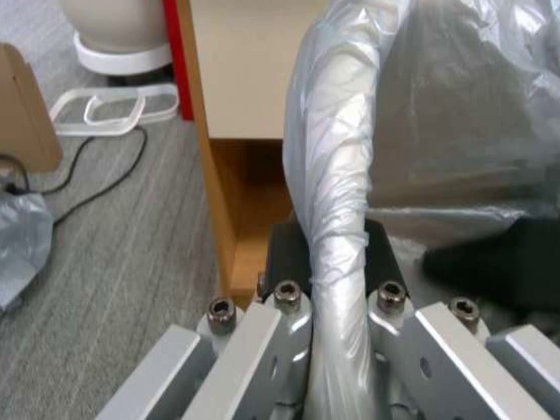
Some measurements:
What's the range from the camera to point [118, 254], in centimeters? approx. 64.2 centimeters
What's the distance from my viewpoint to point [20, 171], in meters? approx. 0.762 meters
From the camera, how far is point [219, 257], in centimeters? approx. 47.1 centimeters
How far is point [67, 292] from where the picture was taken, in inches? approx. 23.2 inches
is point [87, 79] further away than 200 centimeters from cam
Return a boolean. false
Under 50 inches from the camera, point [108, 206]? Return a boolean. true
